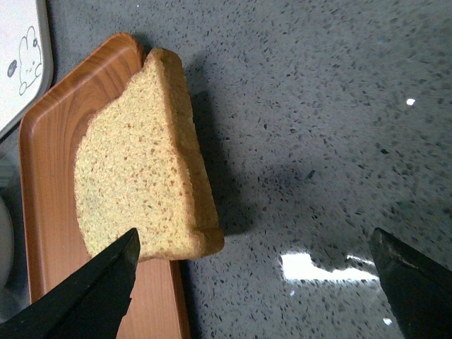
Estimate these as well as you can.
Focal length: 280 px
Q: Report fingertip-to-orange tray at [54, 126] range. Use mm. Answer in a sentence.
A: Measured at the fingertips, my distance to the orange tray at [54, 126] is 282 mm.
